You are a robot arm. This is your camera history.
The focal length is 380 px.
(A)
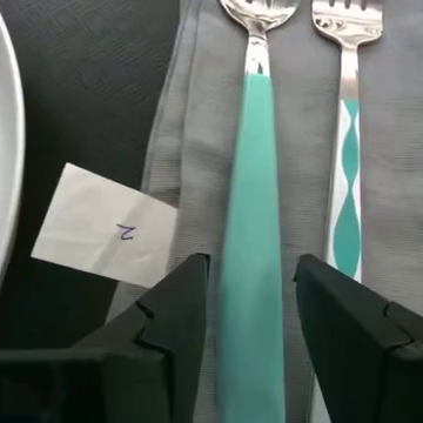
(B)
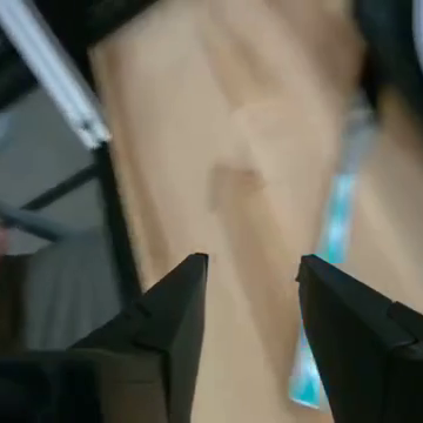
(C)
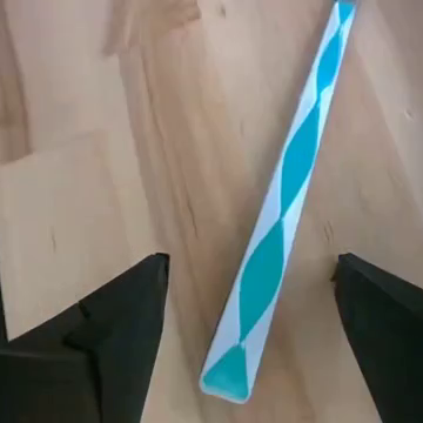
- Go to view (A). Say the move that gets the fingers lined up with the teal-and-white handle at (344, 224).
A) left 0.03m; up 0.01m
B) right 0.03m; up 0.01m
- B)
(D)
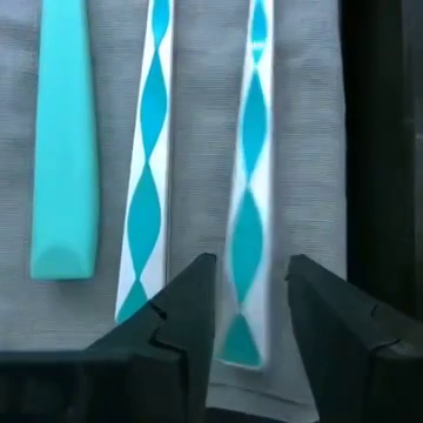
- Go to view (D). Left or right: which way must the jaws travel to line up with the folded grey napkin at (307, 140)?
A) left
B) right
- B)
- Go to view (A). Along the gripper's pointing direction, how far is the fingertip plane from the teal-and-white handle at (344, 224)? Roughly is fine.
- 0.02m
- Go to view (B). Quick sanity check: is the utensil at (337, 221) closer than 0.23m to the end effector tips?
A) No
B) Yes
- B)
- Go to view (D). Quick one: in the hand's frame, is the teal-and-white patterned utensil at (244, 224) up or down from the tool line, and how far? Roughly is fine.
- up 0.01m
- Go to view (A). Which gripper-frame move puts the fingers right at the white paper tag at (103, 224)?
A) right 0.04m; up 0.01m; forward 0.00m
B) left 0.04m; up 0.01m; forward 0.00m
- B)
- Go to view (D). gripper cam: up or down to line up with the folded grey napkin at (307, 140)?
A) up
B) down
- A)
